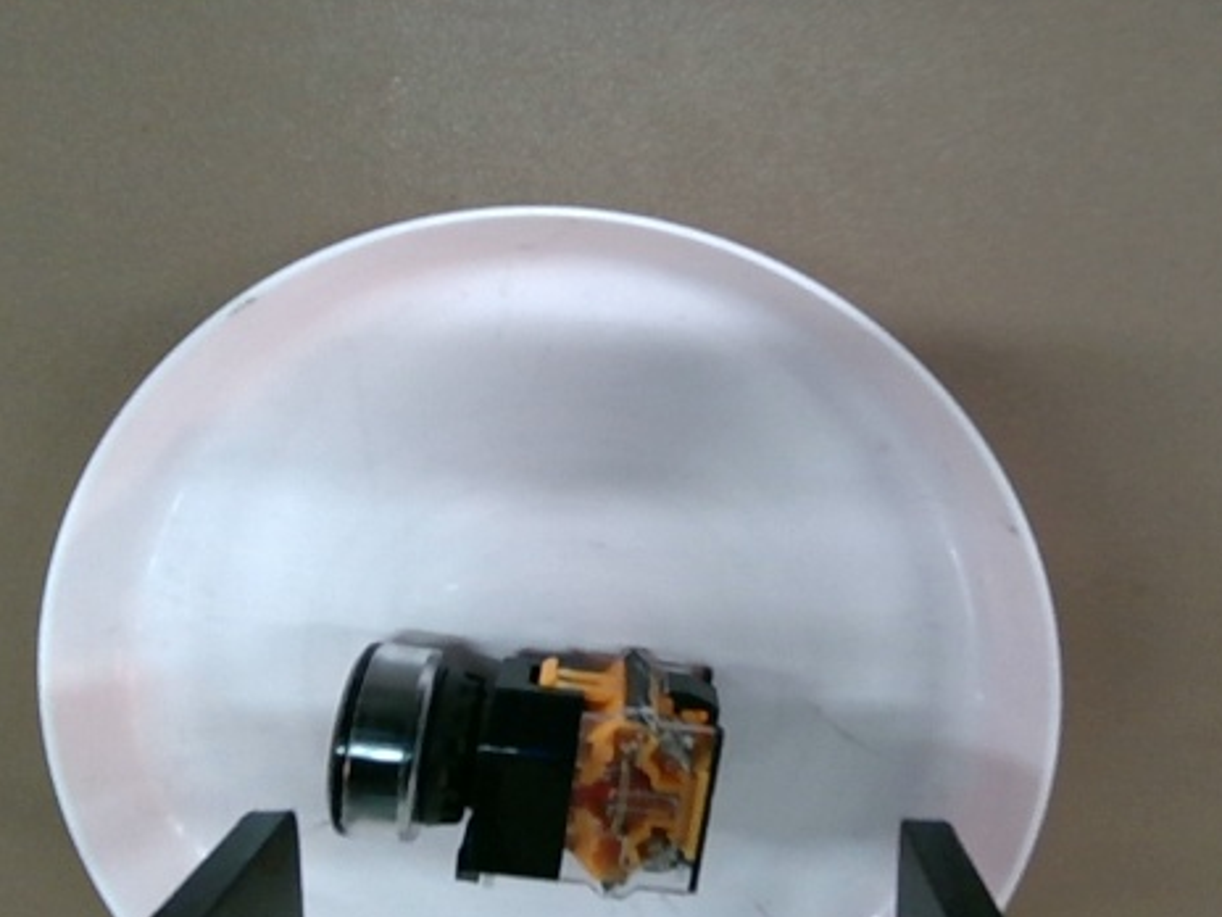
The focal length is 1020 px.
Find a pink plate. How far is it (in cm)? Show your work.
Pixel: (535, 362)
Endpoints: (38, 654), (1057, 654)
Span in pixels = 1057 - 38 = 1019 px
True span ≈ 18.2 cm
Distance from the camera = focal length · true span / span in pixels = 1020 · 18.2 / 1019 = 18.2 cm
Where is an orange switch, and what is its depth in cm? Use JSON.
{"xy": [525, 768], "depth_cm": 17.4}
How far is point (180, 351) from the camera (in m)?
0.169
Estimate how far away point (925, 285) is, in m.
0.188
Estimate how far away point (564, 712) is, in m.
0.176
